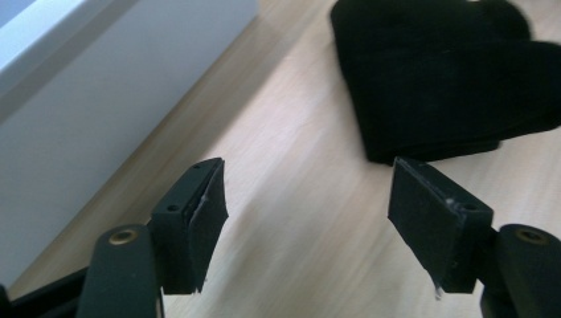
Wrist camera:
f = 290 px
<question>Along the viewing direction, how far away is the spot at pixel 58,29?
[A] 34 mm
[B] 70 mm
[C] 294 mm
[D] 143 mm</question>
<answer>[B] 70 mm</answer>
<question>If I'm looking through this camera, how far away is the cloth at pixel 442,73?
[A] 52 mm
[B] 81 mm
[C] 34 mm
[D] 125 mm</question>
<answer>[D] 125 mm</answer>
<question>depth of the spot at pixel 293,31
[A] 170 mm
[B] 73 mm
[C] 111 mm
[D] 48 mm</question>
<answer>[A] 170 mm</answer>
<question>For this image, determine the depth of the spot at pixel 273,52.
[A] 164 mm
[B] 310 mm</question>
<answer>[A] 164 mm</answer>
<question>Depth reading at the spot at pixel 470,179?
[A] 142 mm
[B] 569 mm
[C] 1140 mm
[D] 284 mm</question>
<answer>[A] 142 mm</answer>
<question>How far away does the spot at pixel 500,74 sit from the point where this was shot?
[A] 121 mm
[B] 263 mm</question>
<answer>[A] 121 mm</answer>
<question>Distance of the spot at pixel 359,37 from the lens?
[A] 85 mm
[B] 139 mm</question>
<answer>[B] 139 mm</answer>
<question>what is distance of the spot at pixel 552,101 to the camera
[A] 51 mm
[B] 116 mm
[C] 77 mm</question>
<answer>[B] 116 mm</answer>
